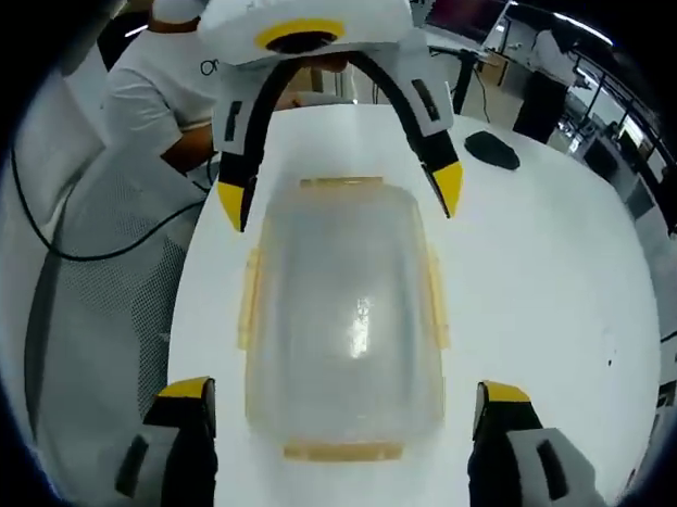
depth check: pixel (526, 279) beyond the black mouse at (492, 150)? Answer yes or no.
no
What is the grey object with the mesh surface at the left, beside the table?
It looks like a mesh-backed chair.
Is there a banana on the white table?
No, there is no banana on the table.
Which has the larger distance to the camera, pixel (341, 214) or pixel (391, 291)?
pixel (341, 214)
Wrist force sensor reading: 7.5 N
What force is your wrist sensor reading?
7.5 N
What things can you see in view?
Plastic container, white table, dark rounded object, mesh chair, gripper fingers, people
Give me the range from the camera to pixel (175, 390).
68 millimetres
